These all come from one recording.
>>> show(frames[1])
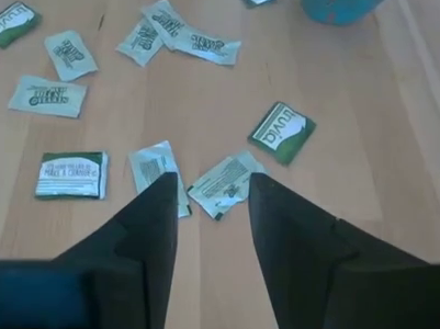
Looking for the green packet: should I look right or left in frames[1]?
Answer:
Left.
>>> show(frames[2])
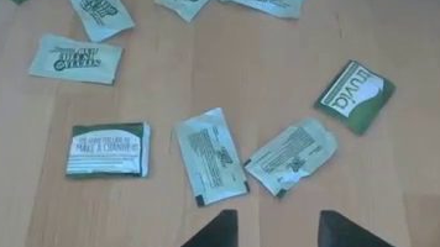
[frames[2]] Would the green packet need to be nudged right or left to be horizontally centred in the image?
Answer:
Left.
